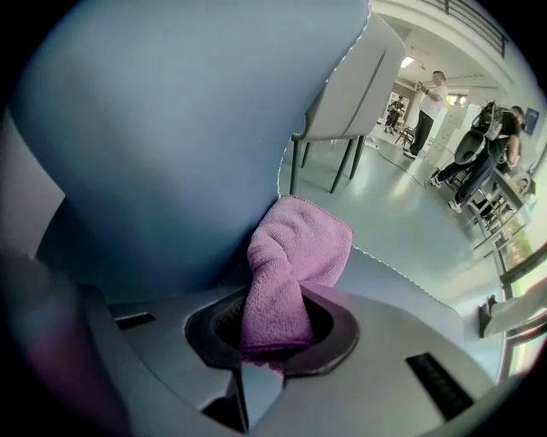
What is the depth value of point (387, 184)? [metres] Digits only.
0.913
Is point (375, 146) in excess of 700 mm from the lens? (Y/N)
Y
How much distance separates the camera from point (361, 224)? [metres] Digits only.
0.673
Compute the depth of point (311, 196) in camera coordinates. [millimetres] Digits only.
810
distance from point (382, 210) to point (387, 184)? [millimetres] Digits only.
397
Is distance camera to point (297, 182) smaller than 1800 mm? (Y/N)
Y
